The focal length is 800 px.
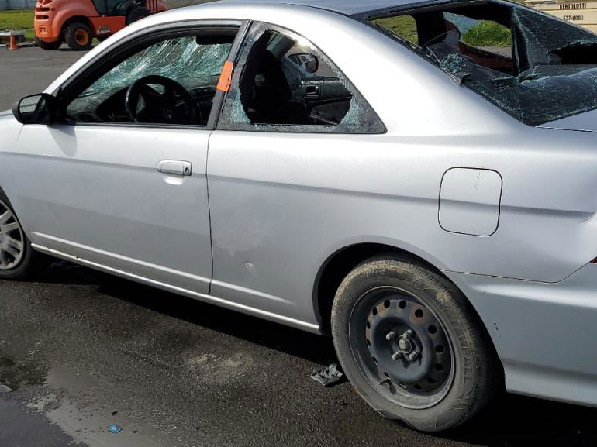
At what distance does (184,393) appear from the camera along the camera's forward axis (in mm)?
3625

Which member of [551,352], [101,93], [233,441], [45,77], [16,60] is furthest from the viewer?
[16,60]

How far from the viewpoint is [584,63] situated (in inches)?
141

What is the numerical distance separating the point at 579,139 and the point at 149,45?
2.27m

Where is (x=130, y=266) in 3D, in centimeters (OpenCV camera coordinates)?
(-85, 22, 412)

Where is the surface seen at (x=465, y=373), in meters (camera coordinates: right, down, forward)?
(0.60, 0.54, 2.82)

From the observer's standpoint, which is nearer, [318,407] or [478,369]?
[478,369]

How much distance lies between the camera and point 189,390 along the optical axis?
3.64 metres

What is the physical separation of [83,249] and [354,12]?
6.63ft

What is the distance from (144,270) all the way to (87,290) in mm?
1064

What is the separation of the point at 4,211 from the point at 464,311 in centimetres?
323

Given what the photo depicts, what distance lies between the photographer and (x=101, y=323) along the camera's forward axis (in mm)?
4471

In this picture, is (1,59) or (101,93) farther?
(1,59)

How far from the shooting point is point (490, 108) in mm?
2757

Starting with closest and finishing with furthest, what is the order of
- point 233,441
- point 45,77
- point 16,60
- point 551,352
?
point 551,352 < point 233,441 < point 45,77 < point 16,60

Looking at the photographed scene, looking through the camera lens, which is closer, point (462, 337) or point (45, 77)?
point (462, 337)

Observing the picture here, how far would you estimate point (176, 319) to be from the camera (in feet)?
14.5

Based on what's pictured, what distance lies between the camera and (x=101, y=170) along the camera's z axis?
403cm

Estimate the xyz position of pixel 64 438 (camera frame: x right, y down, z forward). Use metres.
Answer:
(-0.95, 0.88, 3.35)

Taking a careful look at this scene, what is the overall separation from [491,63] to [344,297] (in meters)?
1.30

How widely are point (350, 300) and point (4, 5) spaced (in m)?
63.8

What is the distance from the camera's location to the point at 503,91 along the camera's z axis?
9.79 feet

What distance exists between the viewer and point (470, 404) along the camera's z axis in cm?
286
